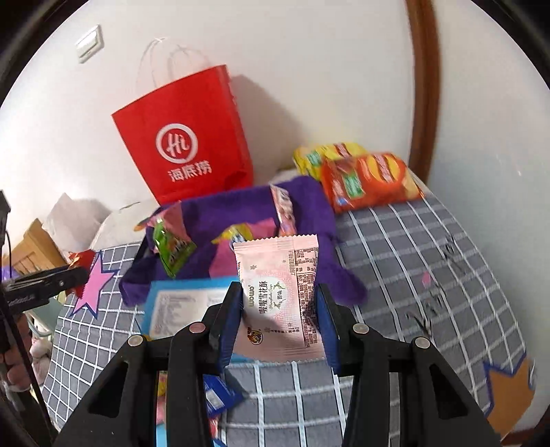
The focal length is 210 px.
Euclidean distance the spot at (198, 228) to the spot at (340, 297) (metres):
0.286
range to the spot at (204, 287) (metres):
0.227
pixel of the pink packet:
(279, 292)
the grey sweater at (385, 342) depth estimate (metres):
no grey sweater in this image
